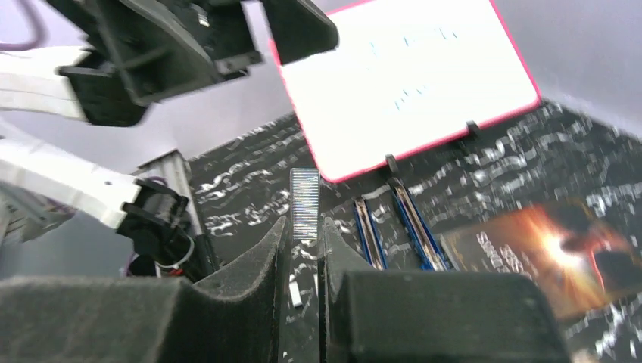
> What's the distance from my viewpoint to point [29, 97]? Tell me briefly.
Point [29, 97] sits about 317 millimetres away.
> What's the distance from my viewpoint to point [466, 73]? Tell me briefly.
Point [466, 73] sits about 584 millimetres away.
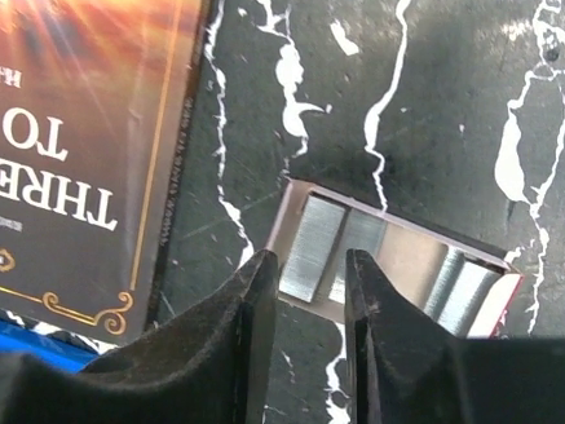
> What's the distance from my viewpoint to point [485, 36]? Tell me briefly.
Point [485, 36] sits about 159 millimetres away.
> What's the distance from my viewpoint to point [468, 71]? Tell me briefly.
Point [468, 71] sits about 163 millimetres away.
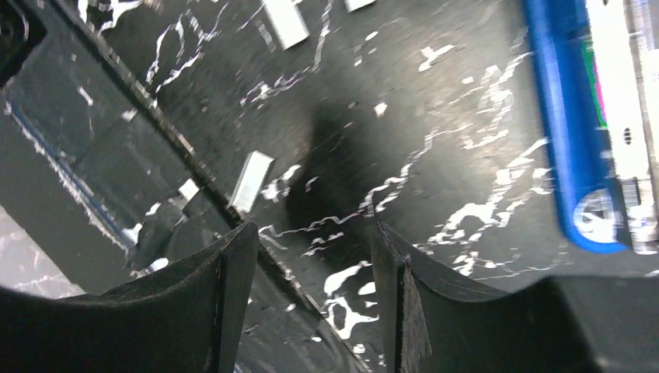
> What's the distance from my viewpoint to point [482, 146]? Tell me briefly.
Point [482, 146] sits about 166 millimetres away.
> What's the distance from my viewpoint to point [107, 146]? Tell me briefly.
Point [107, 146] sits about 199 millimetres away.
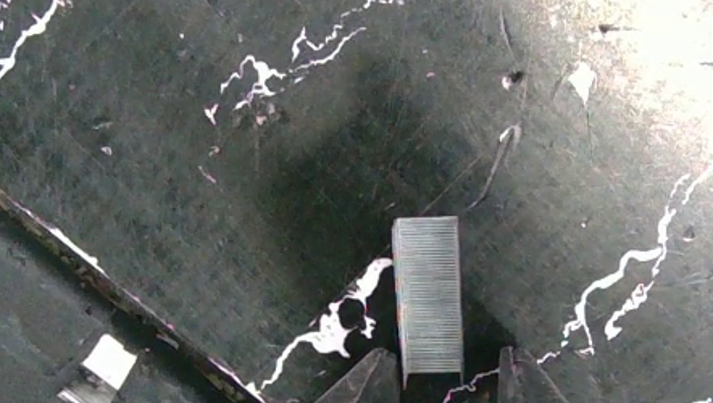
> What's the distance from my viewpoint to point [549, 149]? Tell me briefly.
Point [549, 149] sits about 134 millimetres away.
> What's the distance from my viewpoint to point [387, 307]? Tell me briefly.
Point [387, 307] sits about 148 millimetres away.
